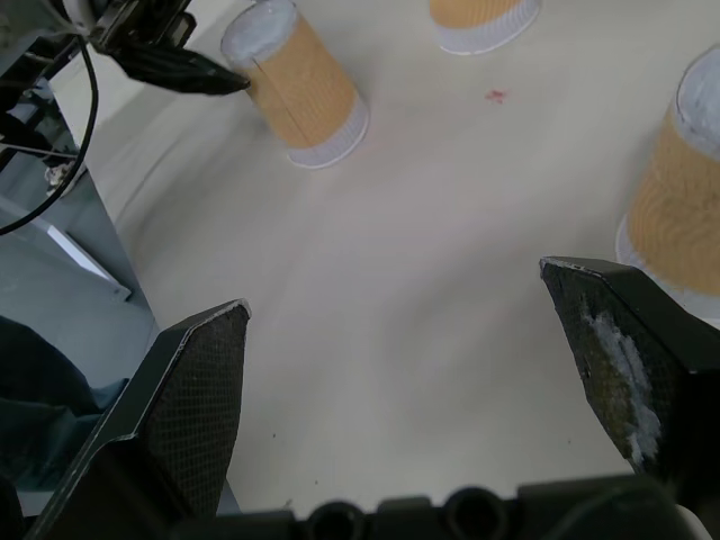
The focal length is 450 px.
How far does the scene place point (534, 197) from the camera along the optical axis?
23.8cm

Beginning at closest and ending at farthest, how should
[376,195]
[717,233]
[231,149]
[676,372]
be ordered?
[676,372] → [717,233] → [376,195] → [231,149]

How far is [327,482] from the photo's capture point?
20.4 cm

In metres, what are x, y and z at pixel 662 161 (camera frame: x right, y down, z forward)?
(0.107, -0.038, 0.152)

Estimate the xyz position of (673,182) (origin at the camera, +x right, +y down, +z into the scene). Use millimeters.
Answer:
(106, -29, 146)

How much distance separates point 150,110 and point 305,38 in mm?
254

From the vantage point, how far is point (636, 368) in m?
0.068

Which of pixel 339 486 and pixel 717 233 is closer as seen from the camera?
pixel 717 233

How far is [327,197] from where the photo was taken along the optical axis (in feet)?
0.960

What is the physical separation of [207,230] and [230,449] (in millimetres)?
261

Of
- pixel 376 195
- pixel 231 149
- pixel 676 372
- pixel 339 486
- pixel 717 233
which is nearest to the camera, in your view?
pixel 676 372

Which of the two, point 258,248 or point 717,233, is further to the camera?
point 258,248

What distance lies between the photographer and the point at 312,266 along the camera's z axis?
26.9cm

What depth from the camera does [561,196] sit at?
23.3 cm

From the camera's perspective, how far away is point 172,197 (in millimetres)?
355

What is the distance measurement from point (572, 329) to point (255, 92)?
232 millimetres

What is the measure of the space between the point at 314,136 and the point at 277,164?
0.055 m

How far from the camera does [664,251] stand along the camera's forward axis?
0.160 meters

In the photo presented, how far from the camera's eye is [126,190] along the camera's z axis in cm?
38.1

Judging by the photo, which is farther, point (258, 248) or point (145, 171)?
point (145, 171)

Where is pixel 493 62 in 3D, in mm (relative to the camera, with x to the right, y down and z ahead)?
(94, -140, 299)

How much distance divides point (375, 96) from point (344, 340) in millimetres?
190

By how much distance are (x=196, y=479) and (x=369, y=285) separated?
0.598 ft
